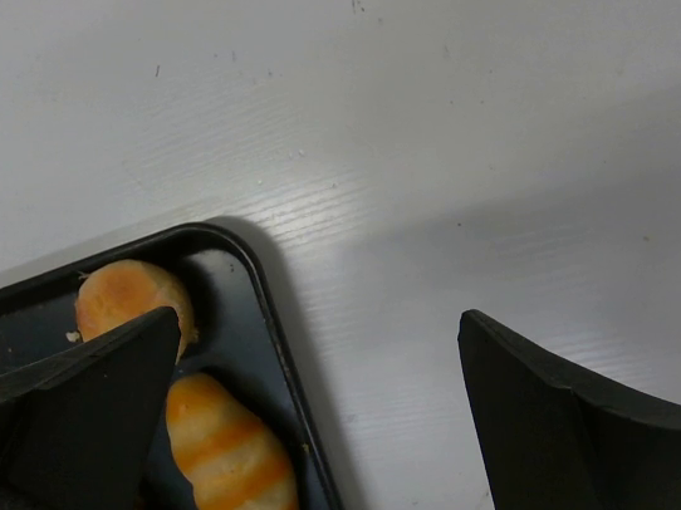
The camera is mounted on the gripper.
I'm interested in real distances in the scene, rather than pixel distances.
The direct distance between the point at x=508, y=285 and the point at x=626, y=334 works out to 64 mm.
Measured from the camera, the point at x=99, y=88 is 286 mm away.
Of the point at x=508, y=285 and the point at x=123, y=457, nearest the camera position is the point at x=123, y=457.
